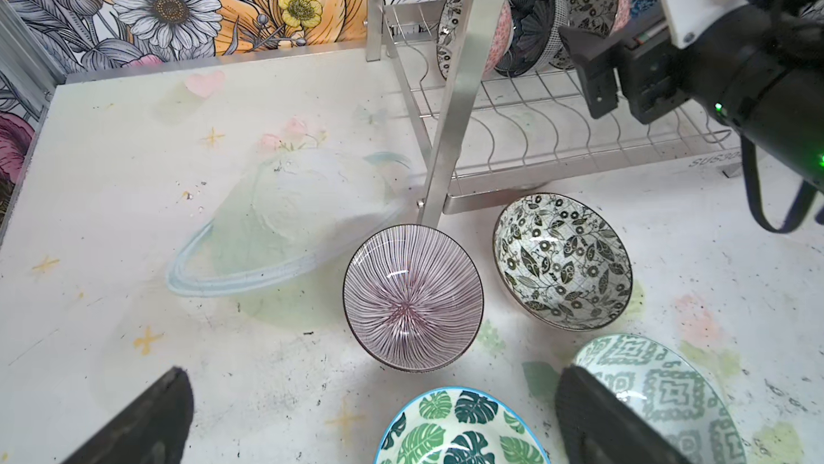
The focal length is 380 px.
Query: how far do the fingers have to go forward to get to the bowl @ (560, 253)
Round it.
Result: About 9 inches
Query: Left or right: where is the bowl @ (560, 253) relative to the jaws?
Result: Right
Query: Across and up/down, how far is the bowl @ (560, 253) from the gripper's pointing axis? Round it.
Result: Right: 7 inches; down: 6 inches
